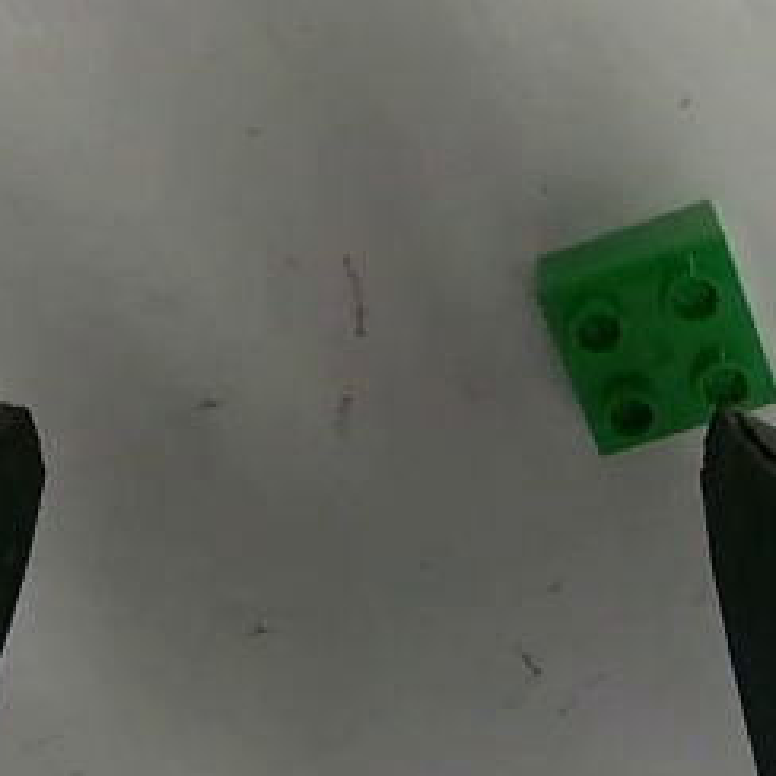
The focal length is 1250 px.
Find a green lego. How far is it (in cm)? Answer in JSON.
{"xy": [650, 316], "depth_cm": 20.2}
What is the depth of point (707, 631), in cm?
24.3
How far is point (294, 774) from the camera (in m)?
0.266
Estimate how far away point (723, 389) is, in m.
0.205
